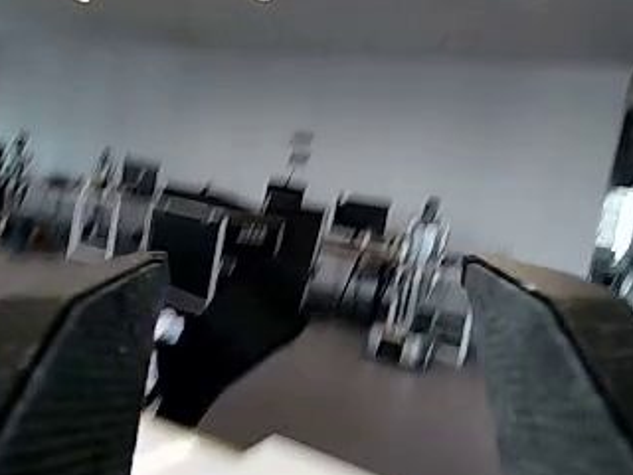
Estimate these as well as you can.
In the real scene, the spot at pixel 48,426 and the spot at pixel 36,466 are separated by 4 mm, point to point.
The camera sees the spot at pixel 44,396 at a depth of 61 mm.
The scene depth at the spot at pixel 36,466 is 61 mm.
The spot at pixel 115,452 is at a depth of 78 mm.
In this image, the depth of the spot at pixel 562,357 is roughly 65 mm.
The range from the camera to the spot at pixel 48,426 is 62 mm.
